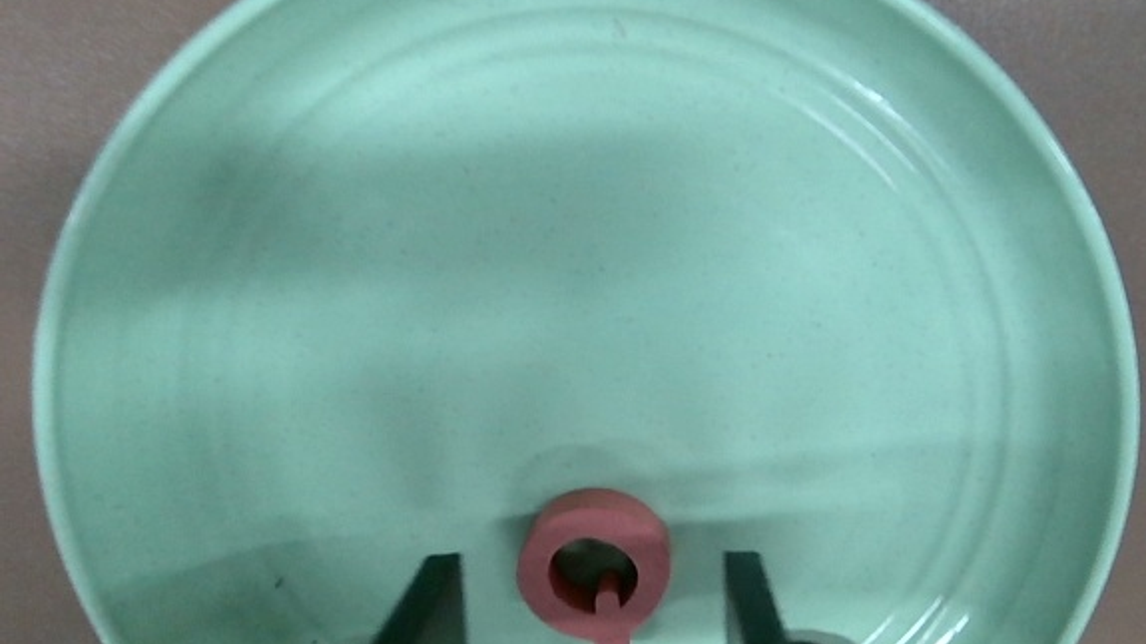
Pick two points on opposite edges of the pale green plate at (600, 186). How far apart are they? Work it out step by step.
Real size ≈ 18.8 cm
Edge pixels: (36, 338), (1133, 338)
Size in pixels = 1133 − 36 = 1097 px
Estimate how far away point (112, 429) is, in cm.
14.2
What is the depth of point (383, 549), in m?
0.17
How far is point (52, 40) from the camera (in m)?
0.14
